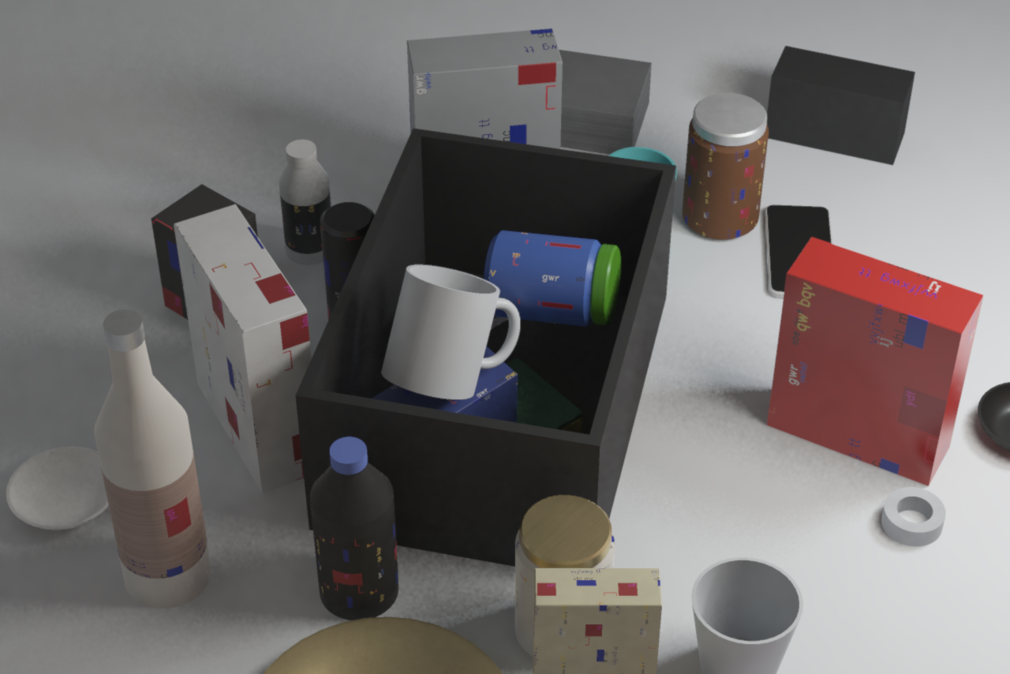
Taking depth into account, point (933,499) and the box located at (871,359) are 0.14 m apart.
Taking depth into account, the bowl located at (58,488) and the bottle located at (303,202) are 0.39 m apart.
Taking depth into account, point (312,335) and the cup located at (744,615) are 0.55 m apart.
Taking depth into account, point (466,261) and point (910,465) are 0.50 m apart.
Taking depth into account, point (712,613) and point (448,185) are 0.54 m apart.
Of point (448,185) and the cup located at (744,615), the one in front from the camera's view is the cup located at (744,615).
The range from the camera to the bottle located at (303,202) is 1.97 m.
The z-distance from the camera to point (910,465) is 1.80 m.
